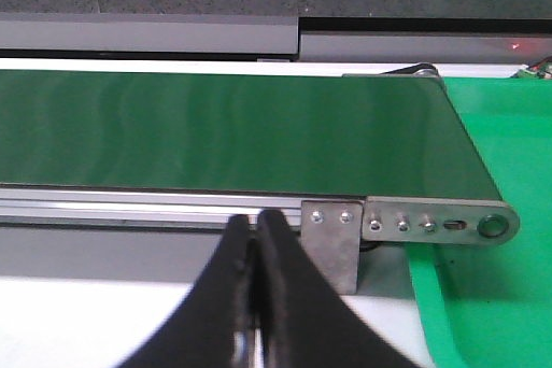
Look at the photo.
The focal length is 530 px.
40 cm forward along the gripper axis — would that still leave it short of the green tray at (524, 186)? True or false? Answer: false
What lateral offset separates the green tray at (524, 186) from the gripper's fingertips? Answer: right 20.3 cm
